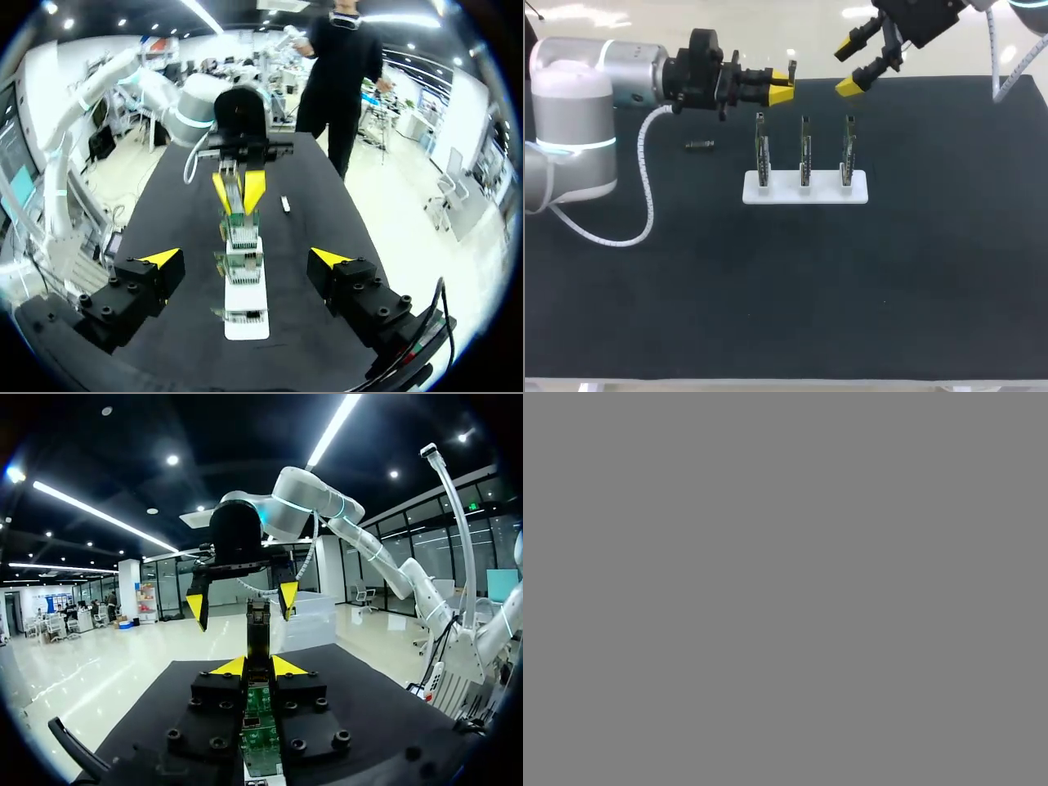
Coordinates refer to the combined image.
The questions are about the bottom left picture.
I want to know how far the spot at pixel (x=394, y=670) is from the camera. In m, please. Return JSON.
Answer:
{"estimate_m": 1.35}
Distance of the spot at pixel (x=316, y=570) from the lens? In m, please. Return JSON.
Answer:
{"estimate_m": 5.67}
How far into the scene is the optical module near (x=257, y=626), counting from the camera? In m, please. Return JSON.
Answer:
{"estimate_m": 0.11}
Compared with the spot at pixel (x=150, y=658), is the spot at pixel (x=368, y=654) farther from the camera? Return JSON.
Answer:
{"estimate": false}
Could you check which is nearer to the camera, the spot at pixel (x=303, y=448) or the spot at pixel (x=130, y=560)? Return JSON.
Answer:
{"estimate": "spot at pixel (x=303, y=448)"}
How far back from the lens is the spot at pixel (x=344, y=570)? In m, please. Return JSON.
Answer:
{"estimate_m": 5.33}
